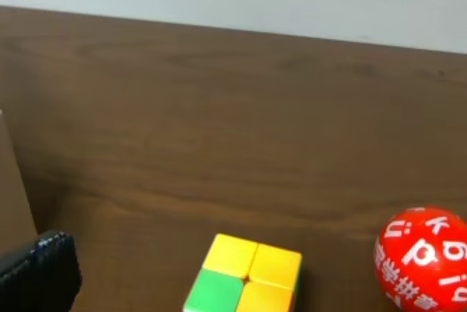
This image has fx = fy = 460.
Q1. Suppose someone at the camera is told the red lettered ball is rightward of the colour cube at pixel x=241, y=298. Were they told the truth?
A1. Yes

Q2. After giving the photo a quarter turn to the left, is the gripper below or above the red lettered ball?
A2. Below

